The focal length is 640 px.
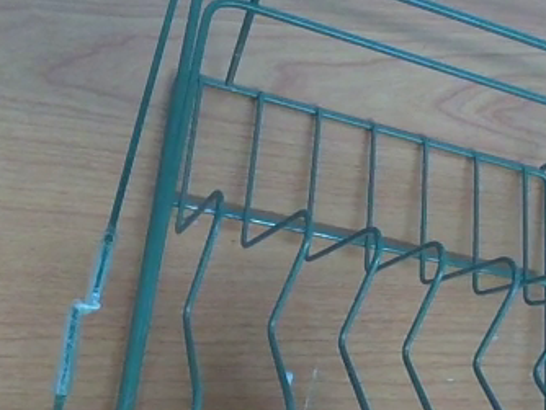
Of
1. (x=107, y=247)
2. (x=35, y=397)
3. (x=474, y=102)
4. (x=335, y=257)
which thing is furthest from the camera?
(x=474, y=102)

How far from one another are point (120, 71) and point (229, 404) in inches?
6.13

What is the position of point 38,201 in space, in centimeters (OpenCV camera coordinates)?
(-9.8, -0.1, 26.3)

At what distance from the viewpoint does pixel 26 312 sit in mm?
251

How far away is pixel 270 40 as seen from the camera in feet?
1.052

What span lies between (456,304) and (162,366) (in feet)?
0.491

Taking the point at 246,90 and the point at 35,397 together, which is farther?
the point at 246,90

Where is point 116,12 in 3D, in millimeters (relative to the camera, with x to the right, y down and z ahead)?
(-72, -88, 296)

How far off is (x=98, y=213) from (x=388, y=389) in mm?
155

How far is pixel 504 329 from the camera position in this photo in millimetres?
326

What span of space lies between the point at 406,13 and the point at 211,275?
0.591 ft

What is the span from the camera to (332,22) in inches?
13.20

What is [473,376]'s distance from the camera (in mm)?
313

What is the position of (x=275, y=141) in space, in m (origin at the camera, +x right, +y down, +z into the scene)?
(0.001, -0.030, 0.308)

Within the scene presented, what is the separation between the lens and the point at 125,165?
0.279m

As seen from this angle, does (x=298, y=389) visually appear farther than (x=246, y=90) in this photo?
No

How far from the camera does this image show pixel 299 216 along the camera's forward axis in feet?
0.919

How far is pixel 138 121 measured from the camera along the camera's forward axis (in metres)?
0.286

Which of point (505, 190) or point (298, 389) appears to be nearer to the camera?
point (298, 389)

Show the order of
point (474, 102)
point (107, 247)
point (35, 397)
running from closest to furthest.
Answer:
point (35, 397) < point (107, 247) < point (474, 102)

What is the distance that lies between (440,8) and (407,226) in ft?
0.371

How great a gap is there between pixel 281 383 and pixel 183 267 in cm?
6.7

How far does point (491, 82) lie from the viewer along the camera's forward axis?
0.282m
